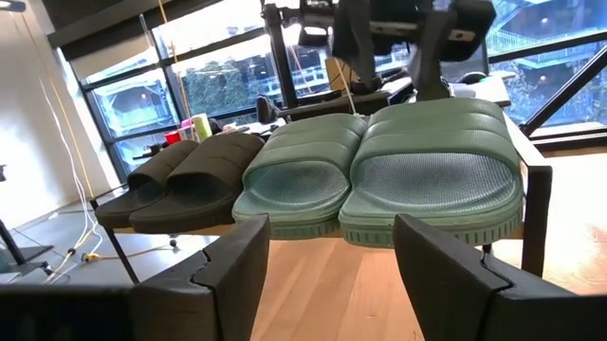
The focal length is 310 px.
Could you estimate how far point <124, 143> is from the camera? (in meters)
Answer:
about 4.047 m
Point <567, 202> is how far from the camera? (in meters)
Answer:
about 0.450 m
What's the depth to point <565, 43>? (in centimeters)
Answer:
about 254.9 cm
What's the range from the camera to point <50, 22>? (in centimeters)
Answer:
about 365.9 cm
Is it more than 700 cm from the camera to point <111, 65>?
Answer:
no
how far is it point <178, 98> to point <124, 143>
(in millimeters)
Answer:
about 1102 mm
